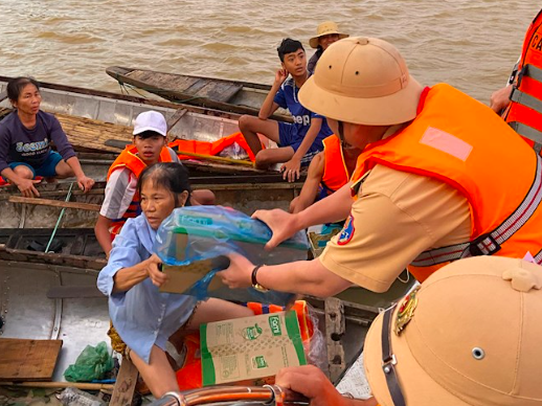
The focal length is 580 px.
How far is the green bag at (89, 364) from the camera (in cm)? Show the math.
Endpoints: (65, 369), (113, 369)
Physical span ≈ 26.4 cm
Span in the image = 113 − 65 = 48 px
Distance = focal length × physical span / span in the image = 580 × 26.4 / 48 = 319.0 cm
